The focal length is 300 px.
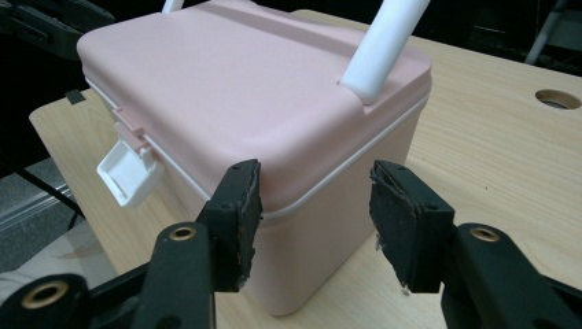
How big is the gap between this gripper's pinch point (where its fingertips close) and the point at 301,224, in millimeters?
31

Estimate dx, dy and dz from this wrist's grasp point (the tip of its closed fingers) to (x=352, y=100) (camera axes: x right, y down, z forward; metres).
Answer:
(0.020, -0.036, 0.025)

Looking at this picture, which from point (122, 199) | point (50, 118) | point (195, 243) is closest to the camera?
point (195, 243)

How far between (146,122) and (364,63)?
0.360 feet

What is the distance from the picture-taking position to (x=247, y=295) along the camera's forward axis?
223 millimetres

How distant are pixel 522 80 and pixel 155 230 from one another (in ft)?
1.721

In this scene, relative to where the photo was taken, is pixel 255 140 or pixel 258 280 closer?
pixel 255 140

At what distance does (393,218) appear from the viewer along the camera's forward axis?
0.083m

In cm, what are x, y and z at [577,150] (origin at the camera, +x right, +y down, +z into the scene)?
(31.0, -1.5, 32.1)

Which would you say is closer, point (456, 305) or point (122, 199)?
point (456, 305)

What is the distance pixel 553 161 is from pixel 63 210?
1403 mm

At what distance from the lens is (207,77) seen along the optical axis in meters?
0.152

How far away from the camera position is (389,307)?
0.214 meters

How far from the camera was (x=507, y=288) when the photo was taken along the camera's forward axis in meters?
0.052

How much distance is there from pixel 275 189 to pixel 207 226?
0.036m

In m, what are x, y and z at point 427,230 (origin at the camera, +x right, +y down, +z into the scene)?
(0.032, 0.016, 0.070)

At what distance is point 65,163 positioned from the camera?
1.153 ft

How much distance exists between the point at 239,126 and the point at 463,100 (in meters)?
0.394

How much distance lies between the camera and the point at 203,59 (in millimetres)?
170

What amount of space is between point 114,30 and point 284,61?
5.47 inches

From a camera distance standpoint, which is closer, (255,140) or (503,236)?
(503,236)

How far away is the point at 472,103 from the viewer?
39.5cm

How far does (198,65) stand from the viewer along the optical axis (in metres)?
0.166

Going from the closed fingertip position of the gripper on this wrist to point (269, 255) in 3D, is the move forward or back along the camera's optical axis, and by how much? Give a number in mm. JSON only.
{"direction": "forward", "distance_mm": 35}

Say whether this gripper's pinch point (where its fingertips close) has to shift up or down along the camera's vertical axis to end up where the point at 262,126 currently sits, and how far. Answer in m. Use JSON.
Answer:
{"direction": "up", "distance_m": 0.020}

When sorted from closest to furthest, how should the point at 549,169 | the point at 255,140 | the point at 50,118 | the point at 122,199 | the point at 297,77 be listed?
the point at 255,140, the point at 297,77, the point at 122,199, the point at 549,169, the point at 50,118

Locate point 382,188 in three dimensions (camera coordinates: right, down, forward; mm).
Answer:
(28, 7, 91)
